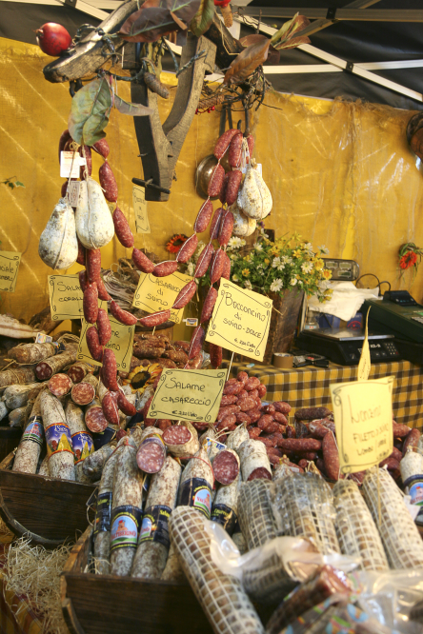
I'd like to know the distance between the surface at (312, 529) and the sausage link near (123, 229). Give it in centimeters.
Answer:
About 65.9 centimeters.
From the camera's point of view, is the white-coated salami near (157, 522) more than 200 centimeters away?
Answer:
No.
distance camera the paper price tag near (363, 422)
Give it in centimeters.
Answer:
About 89.2 centimeters.
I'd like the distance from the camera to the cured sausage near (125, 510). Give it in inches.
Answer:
About 37.4 inches.
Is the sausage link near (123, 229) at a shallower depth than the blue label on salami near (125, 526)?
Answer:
No.
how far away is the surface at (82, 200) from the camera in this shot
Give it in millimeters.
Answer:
About 1026 millimeters.
